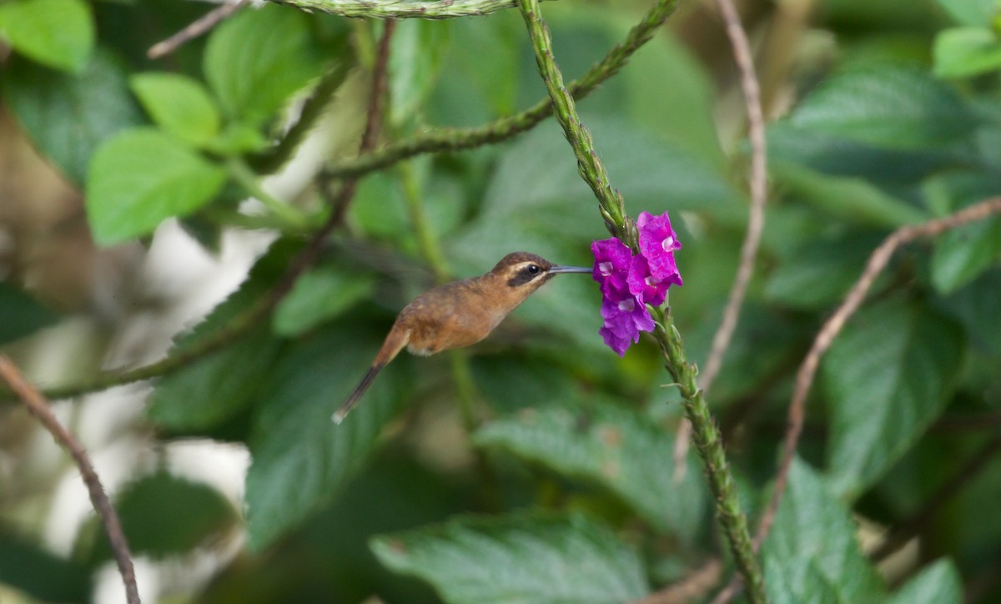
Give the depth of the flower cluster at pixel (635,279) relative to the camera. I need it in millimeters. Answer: Estimated at 443 mm.
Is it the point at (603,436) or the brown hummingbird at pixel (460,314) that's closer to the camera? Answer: It's the brown hummingbird at pixel (460,314).
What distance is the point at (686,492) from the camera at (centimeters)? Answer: About 75.1 cm.
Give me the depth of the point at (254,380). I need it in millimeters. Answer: The point at (254,380) sits about 769 mm away.
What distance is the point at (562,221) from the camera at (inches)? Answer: 31.1 in.
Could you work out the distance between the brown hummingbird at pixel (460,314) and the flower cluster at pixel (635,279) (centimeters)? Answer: It comes to 10.2 cm.
